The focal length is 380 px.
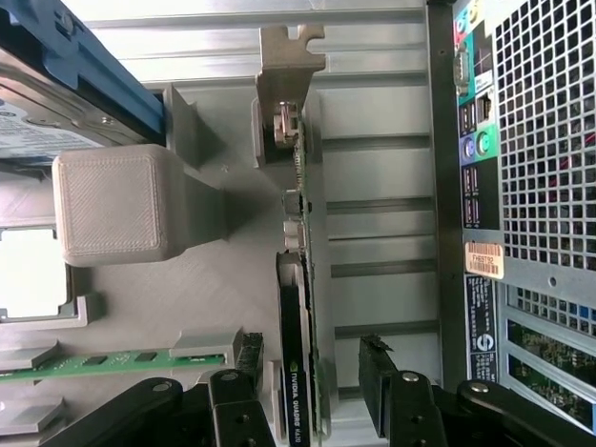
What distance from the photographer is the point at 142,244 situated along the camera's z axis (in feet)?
0.293

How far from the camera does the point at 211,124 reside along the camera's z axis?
0.232m

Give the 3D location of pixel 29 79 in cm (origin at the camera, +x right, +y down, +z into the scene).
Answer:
(-7.4, -3.9, 10.2)

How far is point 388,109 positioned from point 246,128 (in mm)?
91

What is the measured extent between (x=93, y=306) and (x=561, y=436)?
0.746 ft

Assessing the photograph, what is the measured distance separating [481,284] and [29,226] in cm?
26.8

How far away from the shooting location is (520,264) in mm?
172

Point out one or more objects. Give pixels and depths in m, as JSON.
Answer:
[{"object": "gpu", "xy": [301, 283], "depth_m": 0.156}]

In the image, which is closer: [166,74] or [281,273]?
[281,273]

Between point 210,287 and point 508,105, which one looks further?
point 210,287

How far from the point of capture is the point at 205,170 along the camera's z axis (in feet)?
0.756

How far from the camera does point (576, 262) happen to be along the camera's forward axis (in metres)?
0.139

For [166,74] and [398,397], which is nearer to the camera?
[398,397]

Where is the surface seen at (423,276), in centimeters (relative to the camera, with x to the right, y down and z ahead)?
(8.1, 3.4, 24.0)

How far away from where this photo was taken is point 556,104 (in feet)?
0.478

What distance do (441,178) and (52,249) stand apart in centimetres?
22.9

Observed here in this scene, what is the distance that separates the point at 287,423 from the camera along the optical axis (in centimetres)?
16.0

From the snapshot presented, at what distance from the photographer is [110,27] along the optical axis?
0.763 feet
